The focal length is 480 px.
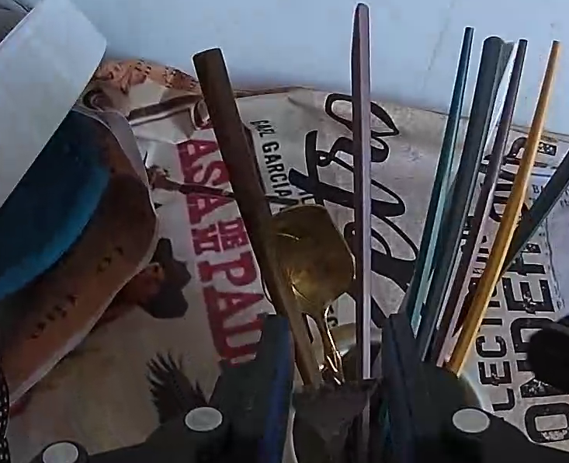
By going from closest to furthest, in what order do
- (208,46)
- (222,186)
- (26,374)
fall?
(26,374) → (208,46) → (222,186)

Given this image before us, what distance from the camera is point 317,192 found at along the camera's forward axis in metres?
0.354

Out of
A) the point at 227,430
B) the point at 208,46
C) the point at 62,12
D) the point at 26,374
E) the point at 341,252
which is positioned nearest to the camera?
the point at 227,430

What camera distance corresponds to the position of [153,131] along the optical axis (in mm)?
320

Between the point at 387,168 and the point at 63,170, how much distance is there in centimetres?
24.0

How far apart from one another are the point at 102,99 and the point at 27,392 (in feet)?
0.593

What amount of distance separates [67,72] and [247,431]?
7.22 inches

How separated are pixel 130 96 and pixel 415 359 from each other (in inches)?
10.34

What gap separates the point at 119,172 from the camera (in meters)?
0.275

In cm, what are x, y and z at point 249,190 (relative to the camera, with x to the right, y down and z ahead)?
(-1.0, -1.2, 13.8)

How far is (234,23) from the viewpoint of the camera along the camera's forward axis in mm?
301

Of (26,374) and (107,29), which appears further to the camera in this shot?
(107,29)

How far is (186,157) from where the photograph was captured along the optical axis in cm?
35.7

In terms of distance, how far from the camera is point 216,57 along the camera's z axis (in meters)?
0.125

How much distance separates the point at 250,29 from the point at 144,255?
16.4 centimetres

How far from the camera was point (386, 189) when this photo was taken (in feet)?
1.179

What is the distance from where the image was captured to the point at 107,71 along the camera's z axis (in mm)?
240

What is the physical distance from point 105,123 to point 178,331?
0.131 metres

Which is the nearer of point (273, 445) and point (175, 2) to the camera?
point (273, 445)

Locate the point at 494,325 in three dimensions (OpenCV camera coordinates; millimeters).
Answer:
(142, 65, 299)

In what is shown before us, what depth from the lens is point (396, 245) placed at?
0.331 meters

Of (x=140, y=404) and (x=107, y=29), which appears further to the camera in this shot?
(x=107, y=29)

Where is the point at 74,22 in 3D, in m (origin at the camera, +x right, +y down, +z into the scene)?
(-0.109, -0.103, 0.208)
